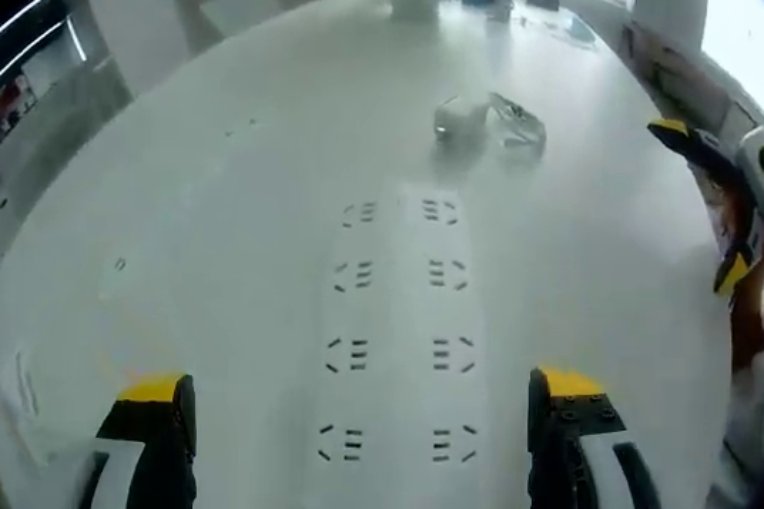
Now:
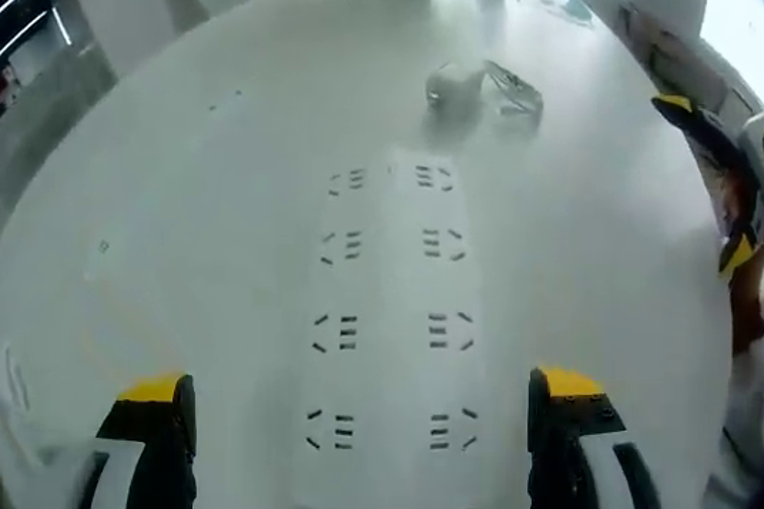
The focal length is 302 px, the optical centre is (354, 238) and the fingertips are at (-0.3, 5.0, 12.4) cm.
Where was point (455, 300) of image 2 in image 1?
[458, 326]
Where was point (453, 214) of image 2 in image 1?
[458, 246]
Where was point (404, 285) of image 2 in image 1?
[411, 312]
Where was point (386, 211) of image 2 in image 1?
[396, 243]
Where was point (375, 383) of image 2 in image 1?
[383, 401]
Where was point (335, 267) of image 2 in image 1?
[347, 294]
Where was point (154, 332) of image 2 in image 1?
[166, 346]
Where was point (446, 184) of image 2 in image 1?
[451, 217]
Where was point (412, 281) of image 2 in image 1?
[419, 309]
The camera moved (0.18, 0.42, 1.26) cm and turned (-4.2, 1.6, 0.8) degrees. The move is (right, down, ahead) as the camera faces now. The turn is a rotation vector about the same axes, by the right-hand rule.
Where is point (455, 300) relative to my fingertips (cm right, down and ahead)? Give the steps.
In image 1: (458, 326)
Lens distortion: small
With the camera's turn undone = (458, 326) rotated by (4.2, -1.6, -0.8) degrees = (448, 300)
Parallax in x = 448 - 455 = -7 px, too small to triangulate
Depth by eye ≈ 13.7 cm
Right of the camera ≈ 4.8 cm
Down from the camera ≈ 2.9 cm
Offset = (right, down, depth) - fingertips = (4.8, 2.9, 13.7) - (-0.3, 5.0, 12.4) = (5.1, -2.1, 1.3) cm
Between the fingers? no
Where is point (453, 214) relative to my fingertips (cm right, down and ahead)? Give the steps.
In image 1: (458, 246)
Lens distortion: small
With the camera's turn undone = (458, 246) rotated by (4.2, -1.6, -0.8) degrees = (449, 222)
Parallax in y = 222 - 214 = 8 px, too small to triangulate
Depth by eye ≈ 16.3 cm
Right of the camera ≈ 5.6 cm
Down from the camera ≈ -1.3 cm
Offset = (right, down, depth) - fingertips = (5.6, -1.3, 16.3) - (-0.3, 5.0, 12.4) = (5.9, -6.3, 3.9) cm
Between the fingers? no
